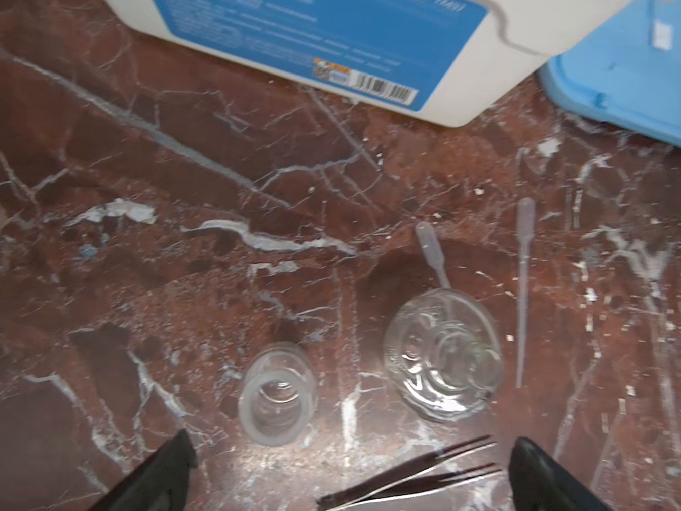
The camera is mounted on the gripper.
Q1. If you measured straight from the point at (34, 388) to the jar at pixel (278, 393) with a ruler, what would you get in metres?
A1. 0.174

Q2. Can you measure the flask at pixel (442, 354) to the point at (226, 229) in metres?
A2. 0.168

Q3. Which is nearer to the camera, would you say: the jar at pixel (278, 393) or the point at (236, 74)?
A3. jar at pixel (278, 393)

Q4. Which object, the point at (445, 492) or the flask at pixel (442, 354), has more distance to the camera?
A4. point at (445, 492)

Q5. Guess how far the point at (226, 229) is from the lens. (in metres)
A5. 0.249

